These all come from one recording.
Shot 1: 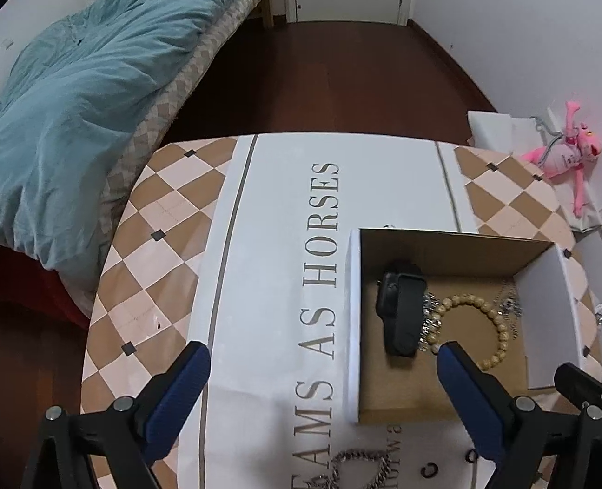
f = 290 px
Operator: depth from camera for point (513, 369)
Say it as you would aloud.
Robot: eighteen centimetres
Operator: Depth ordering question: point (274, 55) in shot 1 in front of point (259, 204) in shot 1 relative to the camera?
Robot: no
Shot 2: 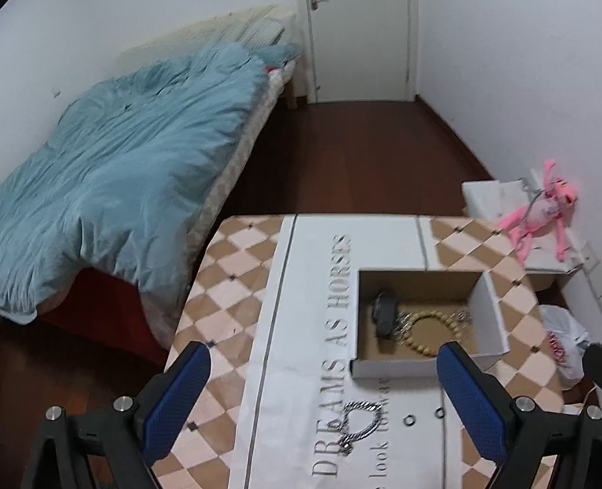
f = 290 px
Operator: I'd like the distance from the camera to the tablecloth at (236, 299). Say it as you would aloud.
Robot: forty-two centimetres
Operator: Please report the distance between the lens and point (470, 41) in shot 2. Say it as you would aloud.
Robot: one hundred five centimetres
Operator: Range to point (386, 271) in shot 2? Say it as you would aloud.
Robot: thirty-four centimetres
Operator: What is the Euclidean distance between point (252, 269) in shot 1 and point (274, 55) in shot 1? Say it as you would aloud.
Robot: one hundred sixty centimetres
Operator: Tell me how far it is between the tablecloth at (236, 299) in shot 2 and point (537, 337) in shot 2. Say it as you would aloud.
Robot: forty-seven centimetres
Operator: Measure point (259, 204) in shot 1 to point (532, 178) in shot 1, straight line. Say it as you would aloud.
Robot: thirty-six centimetres
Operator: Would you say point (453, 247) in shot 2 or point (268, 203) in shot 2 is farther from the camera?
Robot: point (268, 203) in shot 2
